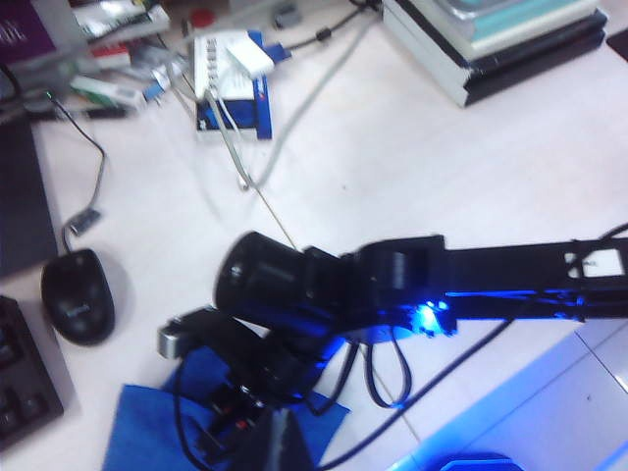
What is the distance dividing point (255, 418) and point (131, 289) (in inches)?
9.08

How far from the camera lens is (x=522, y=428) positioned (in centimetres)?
121.4

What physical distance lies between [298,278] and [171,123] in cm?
40.3

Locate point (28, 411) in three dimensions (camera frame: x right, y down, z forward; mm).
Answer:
(-268, 160, 406)

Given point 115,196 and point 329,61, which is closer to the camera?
point 115,196

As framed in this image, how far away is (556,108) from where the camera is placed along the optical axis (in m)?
0.666

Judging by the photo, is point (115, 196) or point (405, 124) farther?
point (405, 124)

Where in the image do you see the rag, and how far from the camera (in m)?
(147, 431), 0.411 m

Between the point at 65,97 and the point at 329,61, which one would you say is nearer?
the point at 65,97

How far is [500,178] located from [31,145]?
0.605 meters

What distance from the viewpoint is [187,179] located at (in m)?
0.565

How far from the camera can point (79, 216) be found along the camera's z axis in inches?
20.66

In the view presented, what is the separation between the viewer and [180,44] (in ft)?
2.143

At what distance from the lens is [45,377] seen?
43.2 cm

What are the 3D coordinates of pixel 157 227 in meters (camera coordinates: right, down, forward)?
(-0.196, -0.011, 0.532)

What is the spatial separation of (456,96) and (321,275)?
0.459 m

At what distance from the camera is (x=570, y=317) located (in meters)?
0.255

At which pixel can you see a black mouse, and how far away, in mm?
(76,295), 454 mm

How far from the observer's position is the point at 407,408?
17.76 inches
